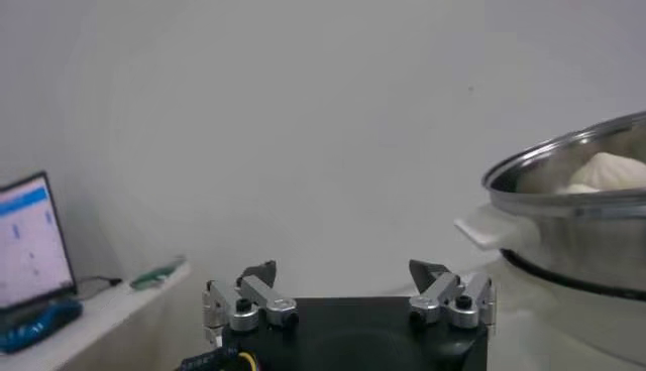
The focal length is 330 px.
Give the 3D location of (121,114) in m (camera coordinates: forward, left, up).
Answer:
(0.684, 0.425, 0.154)

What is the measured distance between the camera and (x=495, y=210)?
299 mm

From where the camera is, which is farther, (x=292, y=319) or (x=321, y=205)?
(x=321, y=205)

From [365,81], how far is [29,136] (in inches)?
28.99

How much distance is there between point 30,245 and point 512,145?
35.62 inches

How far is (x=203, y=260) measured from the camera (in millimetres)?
699

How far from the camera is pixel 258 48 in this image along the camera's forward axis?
24.62 inches

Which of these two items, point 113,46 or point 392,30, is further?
point 113,46

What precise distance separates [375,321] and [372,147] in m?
0.492

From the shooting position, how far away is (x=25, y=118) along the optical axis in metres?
0.715

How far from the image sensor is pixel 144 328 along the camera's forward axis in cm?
73.8

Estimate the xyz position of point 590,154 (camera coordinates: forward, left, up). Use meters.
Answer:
(0.383, -0.310, 0.040)

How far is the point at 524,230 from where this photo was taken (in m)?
0.256

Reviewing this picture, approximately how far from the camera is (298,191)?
65.1cm

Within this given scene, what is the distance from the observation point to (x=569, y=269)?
9.37 inches

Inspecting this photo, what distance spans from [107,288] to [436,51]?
72.3cm

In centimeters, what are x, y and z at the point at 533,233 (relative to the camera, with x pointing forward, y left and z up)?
(25.2, -15.9, -3.4)

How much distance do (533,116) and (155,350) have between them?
0.910 metres

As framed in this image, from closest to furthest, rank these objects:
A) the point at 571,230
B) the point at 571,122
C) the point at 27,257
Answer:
the point at 571,230
the point at 571,122
the point at 27,257

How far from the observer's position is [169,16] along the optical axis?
0.641 m

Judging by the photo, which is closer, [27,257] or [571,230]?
[571,230]

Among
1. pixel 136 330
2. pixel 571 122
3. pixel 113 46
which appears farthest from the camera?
pixel 136 330

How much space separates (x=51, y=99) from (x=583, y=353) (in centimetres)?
96.1
